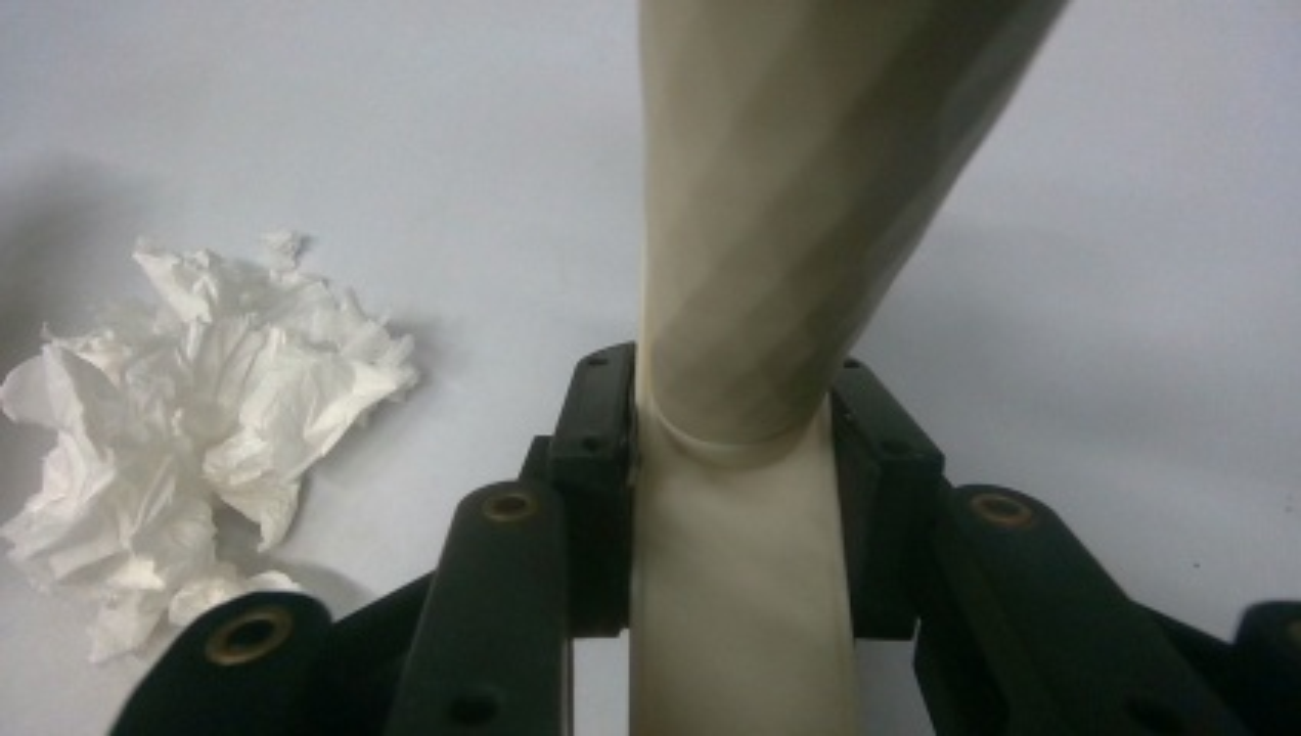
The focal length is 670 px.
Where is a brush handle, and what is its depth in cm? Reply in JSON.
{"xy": [737, 461], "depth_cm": 8.6}
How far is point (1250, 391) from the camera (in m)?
0.15
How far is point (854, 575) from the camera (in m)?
0.08
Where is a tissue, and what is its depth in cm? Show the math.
Position in the image: (185, 427)
Opposite edges: (87, 334), (285, 531)
Span in pixels = sqrt((285 - 87)**2 + (531 - 334)**2) = 279 px
Actual span ~ 8.4 cm
Depth = focal length * actual span / span in pixels = 670 * 8.4 / 279 = 20.2 cm
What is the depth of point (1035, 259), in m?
0.18
